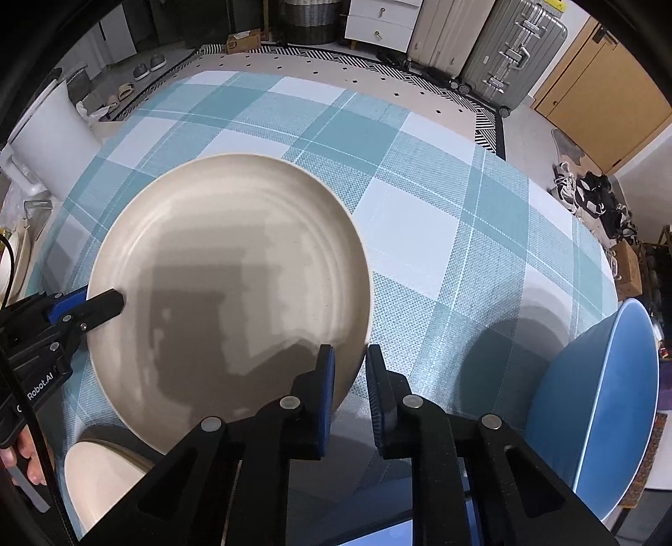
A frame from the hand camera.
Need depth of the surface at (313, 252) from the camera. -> 16.9 cm
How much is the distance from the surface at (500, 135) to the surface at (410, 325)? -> 142.4 cm
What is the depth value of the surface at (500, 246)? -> 19.9 cm
